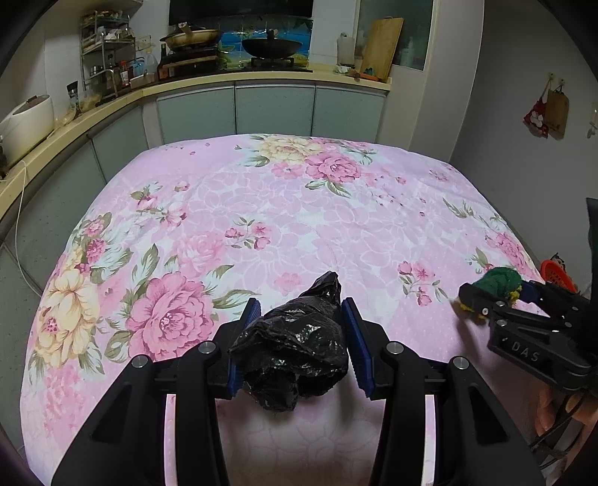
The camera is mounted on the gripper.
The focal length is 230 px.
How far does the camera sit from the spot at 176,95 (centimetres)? 74.2 centimetres.
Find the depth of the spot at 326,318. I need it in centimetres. Somewhere near 9.4 centimetres.
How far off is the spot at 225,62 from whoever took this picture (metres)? Depth: 1.055 metres.
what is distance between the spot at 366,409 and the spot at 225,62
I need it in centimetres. Straight line: 167.0 centimetres.
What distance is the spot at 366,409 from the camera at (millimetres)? Roughly 115 millimetres.
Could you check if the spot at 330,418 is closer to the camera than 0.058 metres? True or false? False
